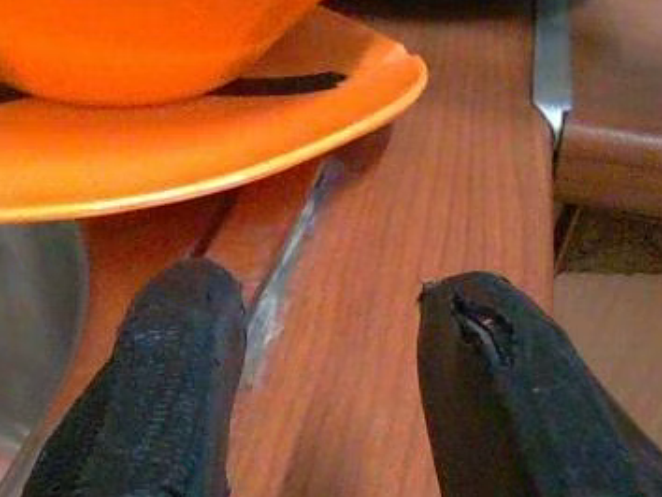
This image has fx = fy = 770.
Report the depth value at the spot at pixel (242, 202). (Unit: inches) Just the number.
Answer: 7.6
I need to know if the spot at pixel (92, 202) is closer than 10 inches to the camera. Reply YES or NO.
Answer: YES.
What's the range from the camera to the spot at pixel (505, 83)? (Unit: inches) Just the number.
Answer: 10.6
Between the spot at pixel (494, 335) and the spot at pixel (257, 15), which is further from where the shot was taken?
Answer: spot at pixel (257, 15)
